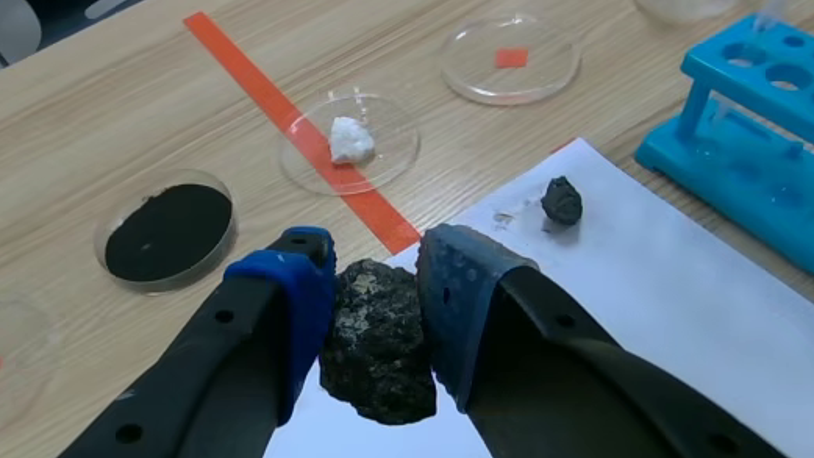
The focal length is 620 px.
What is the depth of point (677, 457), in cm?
7.1
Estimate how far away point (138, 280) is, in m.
0.361
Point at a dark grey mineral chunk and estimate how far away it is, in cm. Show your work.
Pixel: (375, 357)
Endpoints: (378, 263), (378, 421)
Apparent size = 421 − 263 = 158 px
Actual size ≈ 3.7 cm
Depth = focal length × actual size ÷ apparent size = 620 × 3.7 ÷ 158 = 14.5 cm
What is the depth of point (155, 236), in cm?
38.1
